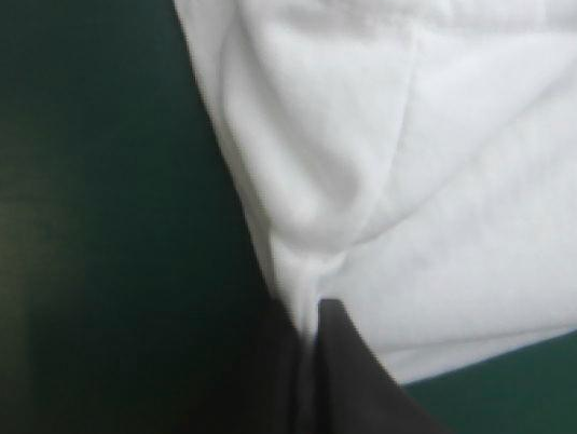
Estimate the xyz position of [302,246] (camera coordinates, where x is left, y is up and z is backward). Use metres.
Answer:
(-0.003, -0.006, -0.116)

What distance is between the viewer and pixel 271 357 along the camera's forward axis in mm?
91

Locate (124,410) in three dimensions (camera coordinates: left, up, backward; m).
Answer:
(0.036, -0.043, -0.122)

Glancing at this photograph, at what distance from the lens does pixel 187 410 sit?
122mm

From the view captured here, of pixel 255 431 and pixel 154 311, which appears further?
pixel 154 311

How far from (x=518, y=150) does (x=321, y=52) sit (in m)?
0.052

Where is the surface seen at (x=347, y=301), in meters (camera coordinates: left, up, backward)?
(-0.013, -0.019, -0.119)

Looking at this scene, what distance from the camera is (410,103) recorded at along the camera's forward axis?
11.8 centimetres

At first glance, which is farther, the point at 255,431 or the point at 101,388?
the point at 101,388

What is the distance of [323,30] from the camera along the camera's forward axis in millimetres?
116

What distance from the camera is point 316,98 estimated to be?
0.115 meters

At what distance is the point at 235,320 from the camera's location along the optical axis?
12.2 centimetres

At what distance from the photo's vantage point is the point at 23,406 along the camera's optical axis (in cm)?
11.9

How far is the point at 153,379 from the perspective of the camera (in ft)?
0.399

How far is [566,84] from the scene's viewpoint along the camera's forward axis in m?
0.127

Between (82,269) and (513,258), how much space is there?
0.098 m

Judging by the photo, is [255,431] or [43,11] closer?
[255,431]

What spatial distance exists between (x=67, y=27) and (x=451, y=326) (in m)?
0.105

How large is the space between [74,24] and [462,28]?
0.084 m

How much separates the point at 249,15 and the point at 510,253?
8.1cm
